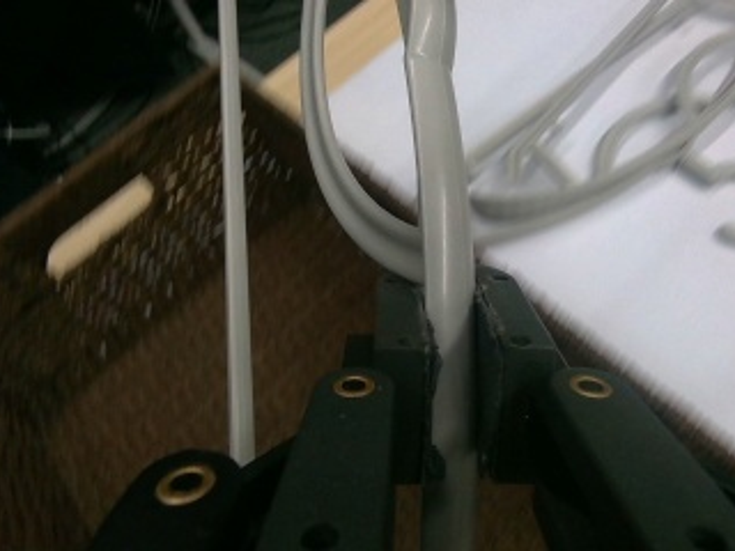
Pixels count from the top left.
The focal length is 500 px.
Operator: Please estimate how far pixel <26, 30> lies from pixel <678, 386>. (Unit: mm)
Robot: 1687 millimeters.
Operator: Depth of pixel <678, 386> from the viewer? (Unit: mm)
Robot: 283 millimeters.
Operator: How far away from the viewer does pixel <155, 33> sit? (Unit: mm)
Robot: 1604 millimeters.
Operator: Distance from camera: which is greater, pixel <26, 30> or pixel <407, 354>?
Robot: Pixel <26, 30>.
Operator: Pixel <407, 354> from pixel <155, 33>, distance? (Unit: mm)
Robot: 1838 millimeters.
